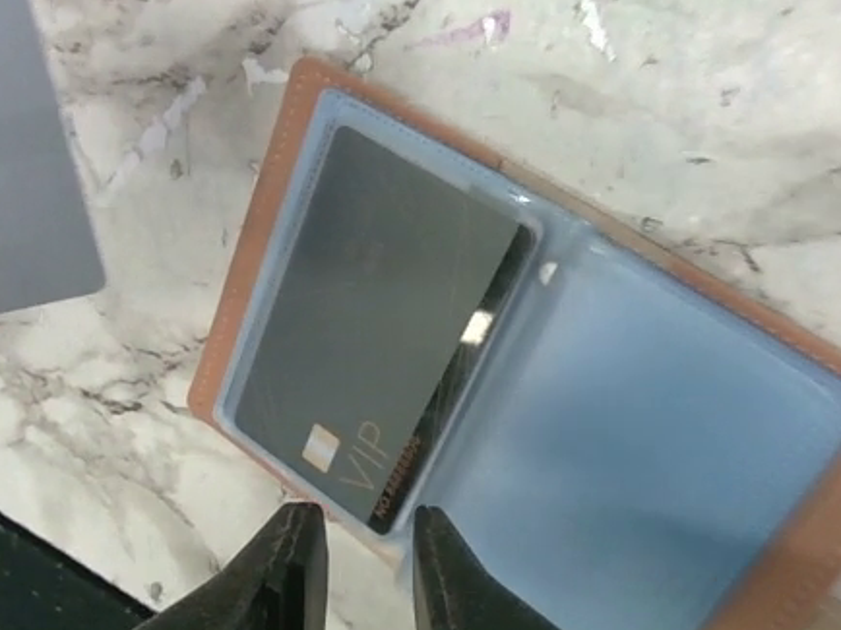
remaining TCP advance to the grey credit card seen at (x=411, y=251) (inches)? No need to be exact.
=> ~3 inches
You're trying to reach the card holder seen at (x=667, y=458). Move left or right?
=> right
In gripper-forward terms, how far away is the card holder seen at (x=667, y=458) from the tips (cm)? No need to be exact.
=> ~2 centimeters
